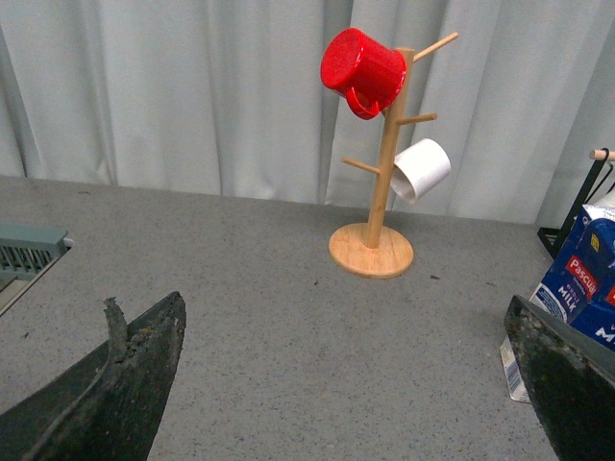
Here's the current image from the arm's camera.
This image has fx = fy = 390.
Q1. The milk at 575,289: still ahead of the fingertips after they advance 40 cm in the direction they face? Answer yes or no.
A1. no

Q2. lateral delta fingertips to the milk at 575,289
Roughly is fine.
A2. 23 cm to the right

